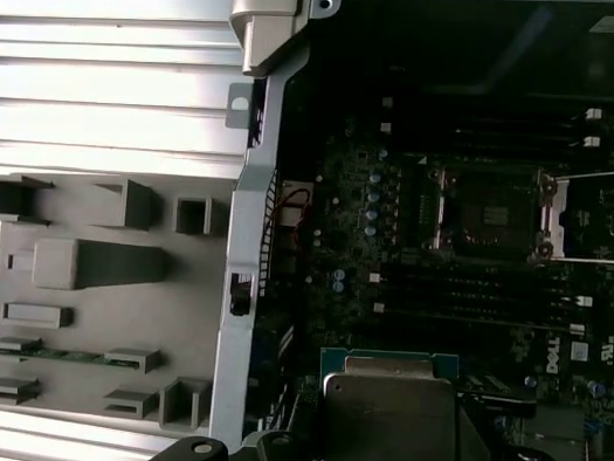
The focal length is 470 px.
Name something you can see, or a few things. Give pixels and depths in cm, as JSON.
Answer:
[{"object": "cpu", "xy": [387, 425], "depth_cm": 14.0}, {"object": "thin green memory stick", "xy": [68, 355], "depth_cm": 37.7}]

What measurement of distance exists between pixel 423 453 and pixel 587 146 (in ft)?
0.96

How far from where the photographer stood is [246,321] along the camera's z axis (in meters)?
0.22

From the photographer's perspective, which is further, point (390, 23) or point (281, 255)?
point (281, 255)

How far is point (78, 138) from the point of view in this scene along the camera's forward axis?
1.347 ft

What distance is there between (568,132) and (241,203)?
26.9 centimetres

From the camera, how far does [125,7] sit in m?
0.42

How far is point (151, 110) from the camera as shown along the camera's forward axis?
406 mm

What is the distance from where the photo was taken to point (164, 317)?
386 mm

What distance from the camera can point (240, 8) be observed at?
0.757 ft

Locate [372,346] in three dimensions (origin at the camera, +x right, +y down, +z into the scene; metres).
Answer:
(0.050, 0.089, 0.356)

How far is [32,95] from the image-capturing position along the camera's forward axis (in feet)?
1.37

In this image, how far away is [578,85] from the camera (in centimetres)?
33.4

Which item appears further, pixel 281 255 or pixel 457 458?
pixel 281 255

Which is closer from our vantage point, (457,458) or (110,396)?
(457,458)

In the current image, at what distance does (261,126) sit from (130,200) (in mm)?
170

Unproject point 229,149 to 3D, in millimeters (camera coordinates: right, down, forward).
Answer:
(-66, -70, 395)

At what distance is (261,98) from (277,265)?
0.467ft
